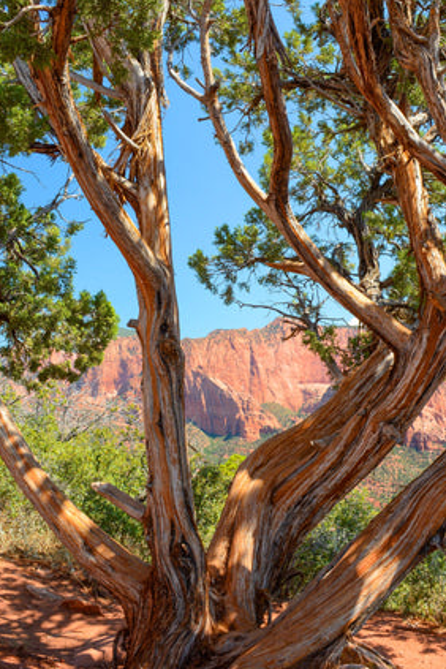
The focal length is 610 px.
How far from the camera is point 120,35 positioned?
3.48 m

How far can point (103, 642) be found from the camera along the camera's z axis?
5.46m

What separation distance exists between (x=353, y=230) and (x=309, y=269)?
2281mm

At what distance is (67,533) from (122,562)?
0.41 meters

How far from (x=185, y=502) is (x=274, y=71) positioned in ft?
9.55

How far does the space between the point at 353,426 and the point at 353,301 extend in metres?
0.92

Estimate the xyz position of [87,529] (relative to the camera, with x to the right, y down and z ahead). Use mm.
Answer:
(-891, 1280, 4137)

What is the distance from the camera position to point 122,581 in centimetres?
400

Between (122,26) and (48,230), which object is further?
(48,230)

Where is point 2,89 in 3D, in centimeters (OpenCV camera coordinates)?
(-125, -140, 341)

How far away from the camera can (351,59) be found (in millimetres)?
4274

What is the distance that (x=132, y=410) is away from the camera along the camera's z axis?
11.3 metres

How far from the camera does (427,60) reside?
4.12 meters

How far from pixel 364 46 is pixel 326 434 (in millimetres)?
2832

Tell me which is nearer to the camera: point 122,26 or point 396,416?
point 122,26

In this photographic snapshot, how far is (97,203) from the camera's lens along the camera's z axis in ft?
12.7

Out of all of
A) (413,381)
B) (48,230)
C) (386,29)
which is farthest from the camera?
(48,230)

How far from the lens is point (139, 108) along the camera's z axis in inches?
176

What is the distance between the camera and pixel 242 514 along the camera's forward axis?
4.50m

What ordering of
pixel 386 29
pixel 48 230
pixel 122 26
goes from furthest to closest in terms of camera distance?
pixel 48 230 > pixel 386 29 > pixel 122 26

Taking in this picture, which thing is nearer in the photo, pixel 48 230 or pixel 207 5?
pixel 207 5

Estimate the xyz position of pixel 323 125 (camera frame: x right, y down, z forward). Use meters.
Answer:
(1.23, -2.56, 7.26)

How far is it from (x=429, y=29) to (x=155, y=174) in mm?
2269
